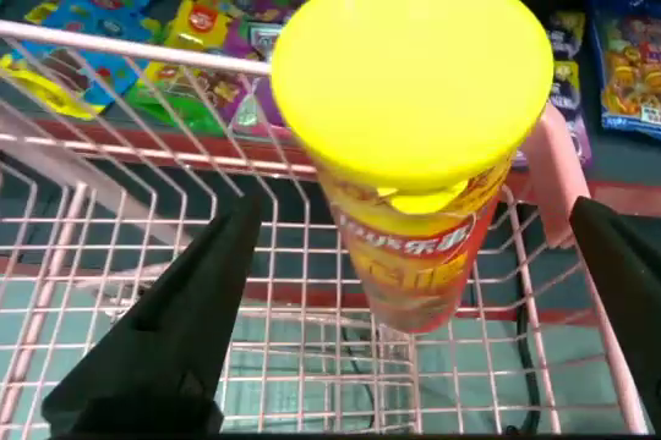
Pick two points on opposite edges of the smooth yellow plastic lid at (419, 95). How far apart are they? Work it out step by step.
Physical span: about 6.6 cm
Edges: (274, 95), (546, 95)
Span in the image = 546 - 274 = 272 px
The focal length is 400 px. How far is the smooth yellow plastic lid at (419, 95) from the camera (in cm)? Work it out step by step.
Depth = focal length * physical span / span in the image = 400 * 6.6 / 272 = 9.7 cm
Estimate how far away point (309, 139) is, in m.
0.095
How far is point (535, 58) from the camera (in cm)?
9.7
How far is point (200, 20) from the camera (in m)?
0.494
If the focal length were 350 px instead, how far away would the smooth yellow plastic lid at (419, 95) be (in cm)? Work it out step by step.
Depth = focal length * physical span / span in the image = 350 * 6.6 / 272 = 8.5 cm
